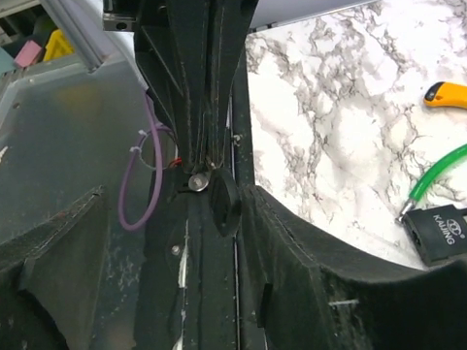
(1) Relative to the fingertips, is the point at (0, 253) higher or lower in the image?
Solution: The point at (0, 253) is lower in the image.
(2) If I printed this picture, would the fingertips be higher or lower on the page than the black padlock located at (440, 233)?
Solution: In the picture, the fingertips appear higher than the black padlock located at (440, 233).
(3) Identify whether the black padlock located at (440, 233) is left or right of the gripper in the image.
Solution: Should be right.
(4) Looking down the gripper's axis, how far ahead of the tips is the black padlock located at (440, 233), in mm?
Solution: Still 91 mm.
